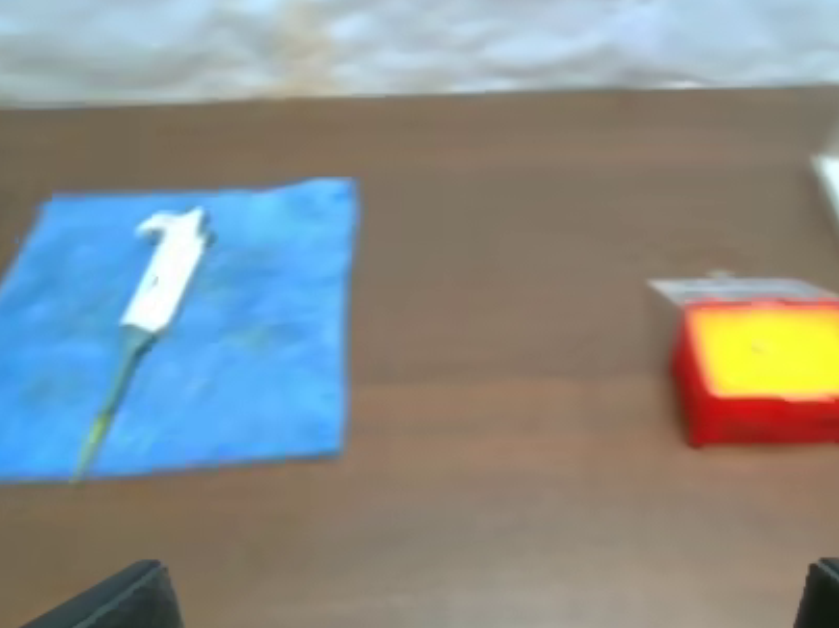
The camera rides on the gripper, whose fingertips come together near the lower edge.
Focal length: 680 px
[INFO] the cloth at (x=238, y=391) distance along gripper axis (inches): 13.7
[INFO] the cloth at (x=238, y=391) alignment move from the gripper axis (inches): left by 7.7; down by 6.8
